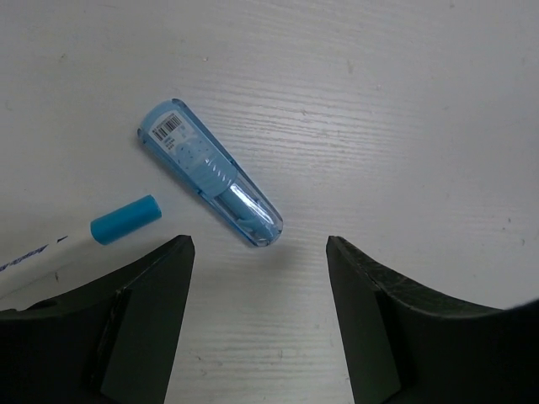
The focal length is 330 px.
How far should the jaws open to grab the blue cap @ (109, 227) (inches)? approx. 0.5 inches
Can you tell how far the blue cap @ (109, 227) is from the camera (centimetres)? approx. 14.9 centimetres
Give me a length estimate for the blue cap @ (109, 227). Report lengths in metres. approx. 0.031 metres
